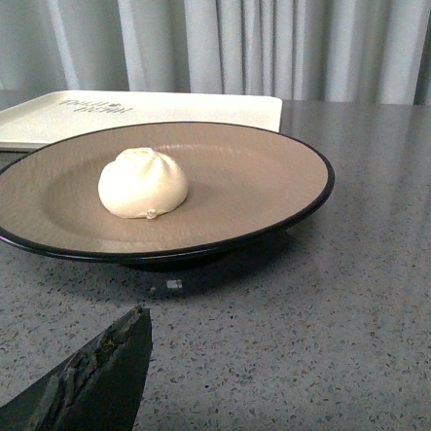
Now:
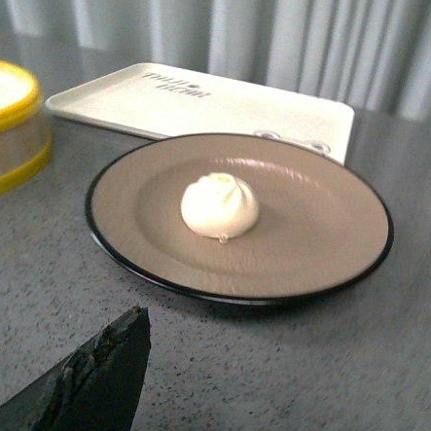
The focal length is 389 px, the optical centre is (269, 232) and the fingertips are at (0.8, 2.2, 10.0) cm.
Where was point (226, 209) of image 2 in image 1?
[147, 181]
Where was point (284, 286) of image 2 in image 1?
[220, 238]
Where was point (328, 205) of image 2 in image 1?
[263, 170]
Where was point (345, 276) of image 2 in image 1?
[286, 217]
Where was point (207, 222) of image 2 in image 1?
[130, 200]
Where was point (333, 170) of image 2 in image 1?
[264, 137]
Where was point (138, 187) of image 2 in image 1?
[47, 182]
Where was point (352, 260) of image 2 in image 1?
[293, 205]
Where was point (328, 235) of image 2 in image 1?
[266, 194]
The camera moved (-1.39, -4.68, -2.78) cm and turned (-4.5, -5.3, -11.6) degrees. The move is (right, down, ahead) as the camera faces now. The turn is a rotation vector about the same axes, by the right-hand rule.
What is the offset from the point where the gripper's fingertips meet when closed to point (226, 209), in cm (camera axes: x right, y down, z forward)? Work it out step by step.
Match in image 1: (147, 181)
Lens distortion: small
With the camera's turn undone = (147, 181) rotated by (4.5, 5.3, 11.6) degrees = (199, 131)
Shift in y = 131 - 209 = -78 px
Pixels from centre = 131 - 232 = -101 px
Depth = (focal length * move down - pixels from centre * move ahead) / shift = (389 * (-4.68) - (-101) * (-2.78)) / (-78) = (-1820.52 - 280.78) / (-78) = -2101.3 / (-78) = 26.9 cm
Right of the camera = (x - centre x) * depth / focal length = (226 - 269) * 26.9 / 389 = -3.0 cm
Down from the camera = (y - centre y) * depth / focal length = (209 - 232) * 26.9 / 389 = -1.6 cm
From the fingertips = (right, down, depth) - fingertips = (-3.0, -1.6, 26.9) - (0.8, 2.2, 10.0) = (-3.8, -3.8, 16.9) cm
Is that point where the fingertips would close? no
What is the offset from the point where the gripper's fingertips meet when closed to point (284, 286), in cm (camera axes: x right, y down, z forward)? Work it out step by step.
Match in image 1: (220, 238)
Lens distortion: small
With the camera's turn undone = (220, 238) rotated by (4.5, 5.3, 11.6) degrees = (259, 201)
Shift in y = 201 - 286 = -85 px
Pixels from centre = 201 - 232 = -31 px
Depth = (focal length * move down - pixels from centre * move ahead) / shift = (389 * (-4.68) - (-31) * (-2.78)) / (-85) = (-1820.52 - 86.18) / (-85) = -1906.7 / (-85) = 22.4 cm
Right of the camera = (x - centre x) * depth / focal length = (284 - 269) * 22.4 / 389 = 0.9 cm
Down from the camera = (y - centre y) * depth / focal length = (286 - 232) * 22.4 / 389 = 3.1 cm
From the fingertips = (right, down, depth) - fingertips = (0.9, 3.1, 22.4) - (0.8, 2.2, 10.0) = (0.1, 0.9, 12.4) cm
Is that point where the fingertips would close? no
